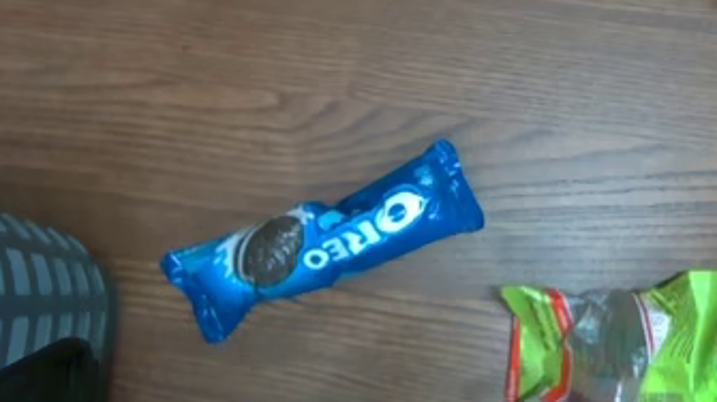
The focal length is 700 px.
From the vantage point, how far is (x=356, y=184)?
46.9 cm

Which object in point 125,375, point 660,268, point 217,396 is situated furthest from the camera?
point 217,396

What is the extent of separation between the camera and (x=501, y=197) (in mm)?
455

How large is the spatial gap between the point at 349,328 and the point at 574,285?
14.7cm

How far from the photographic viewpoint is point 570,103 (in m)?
0.456

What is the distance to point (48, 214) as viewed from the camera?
0.493 metres

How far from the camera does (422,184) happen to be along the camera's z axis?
1.428ft

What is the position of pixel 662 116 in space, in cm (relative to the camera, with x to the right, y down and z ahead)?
(20.6, -5.7, 44.7)

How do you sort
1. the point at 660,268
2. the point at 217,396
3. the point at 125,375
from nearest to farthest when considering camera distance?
the point at 125,375 → the point at 660,268 → the point at 217,396

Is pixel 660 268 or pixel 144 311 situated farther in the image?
pixel 144 311

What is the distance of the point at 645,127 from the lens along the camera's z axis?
448mm

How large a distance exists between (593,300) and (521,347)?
56 mm

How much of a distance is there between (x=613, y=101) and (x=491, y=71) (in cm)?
8.6

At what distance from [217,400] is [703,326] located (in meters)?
0.309

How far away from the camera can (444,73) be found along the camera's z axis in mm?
469

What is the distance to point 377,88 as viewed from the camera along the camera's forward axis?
1.555ft

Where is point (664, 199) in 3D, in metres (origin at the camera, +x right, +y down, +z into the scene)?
(0.203, 0.000, 0.441)

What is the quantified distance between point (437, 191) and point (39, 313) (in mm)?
221

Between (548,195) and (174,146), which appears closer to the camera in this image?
(548,195)

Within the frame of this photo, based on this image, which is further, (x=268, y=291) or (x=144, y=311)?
(x=144, y=311)

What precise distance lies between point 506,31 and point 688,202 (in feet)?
0.555

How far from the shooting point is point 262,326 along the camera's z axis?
46.7 centimetres

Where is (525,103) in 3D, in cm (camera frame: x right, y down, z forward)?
(11.4, -6.6, 46.0)
